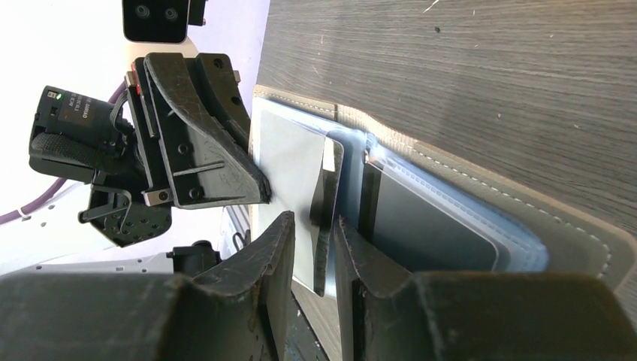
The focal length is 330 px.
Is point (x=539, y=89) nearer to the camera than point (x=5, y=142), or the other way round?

Point (x=539, y=89).

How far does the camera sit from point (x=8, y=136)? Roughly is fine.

56 cm.

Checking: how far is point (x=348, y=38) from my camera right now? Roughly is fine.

36 cm.

